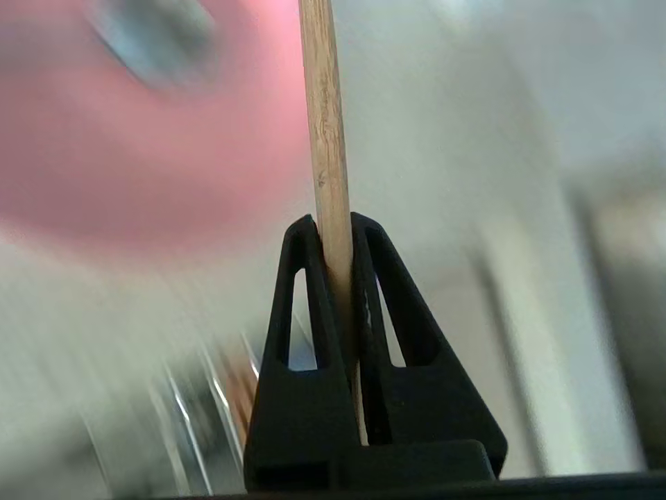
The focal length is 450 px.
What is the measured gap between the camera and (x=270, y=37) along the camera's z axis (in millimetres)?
247

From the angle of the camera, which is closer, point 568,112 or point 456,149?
point 456,149

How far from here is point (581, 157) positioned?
1.799 ft

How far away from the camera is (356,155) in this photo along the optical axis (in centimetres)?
31.5

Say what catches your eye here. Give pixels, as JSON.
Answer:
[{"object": "pink plate", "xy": [89, 152]}]

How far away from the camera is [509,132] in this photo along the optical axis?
1.481 feet

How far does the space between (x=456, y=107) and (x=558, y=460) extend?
14.18 inches

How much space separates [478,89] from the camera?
425mm

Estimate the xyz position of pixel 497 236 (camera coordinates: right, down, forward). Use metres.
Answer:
(0.147, -0.012, 0.416)

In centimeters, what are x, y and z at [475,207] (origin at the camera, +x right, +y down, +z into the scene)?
(12.3, -3.6, 39.9)

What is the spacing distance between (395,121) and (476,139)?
10.6cm

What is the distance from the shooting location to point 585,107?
1.873 ft

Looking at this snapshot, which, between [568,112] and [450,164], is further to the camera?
[568,112]

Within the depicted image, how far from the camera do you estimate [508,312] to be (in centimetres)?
45.0

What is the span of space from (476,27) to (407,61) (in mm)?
115

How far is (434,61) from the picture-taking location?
388 millimetres

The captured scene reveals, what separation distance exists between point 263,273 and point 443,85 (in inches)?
9.81
